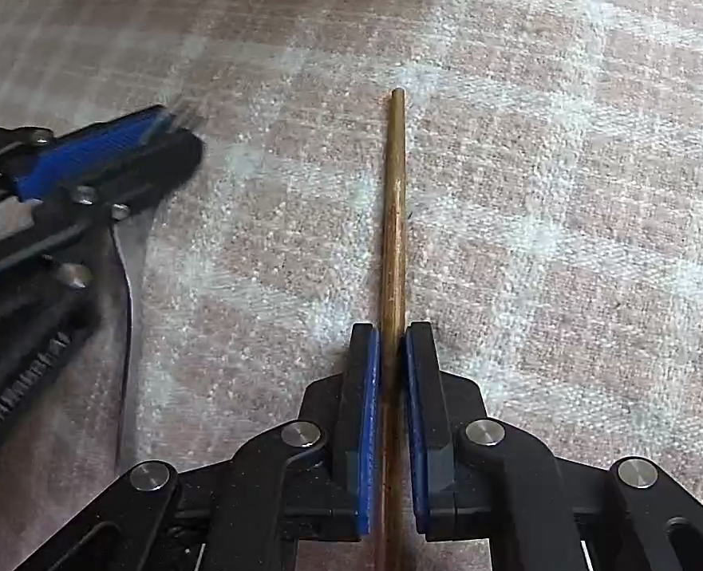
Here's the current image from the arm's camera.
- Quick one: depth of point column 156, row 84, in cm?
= 17.5
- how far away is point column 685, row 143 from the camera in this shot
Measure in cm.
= 11.2
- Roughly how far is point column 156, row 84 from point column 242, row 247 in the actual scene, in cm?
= 8.5
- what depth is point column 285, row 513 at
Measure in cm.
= 7.3
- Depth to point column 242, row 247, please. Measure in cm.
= 15.0
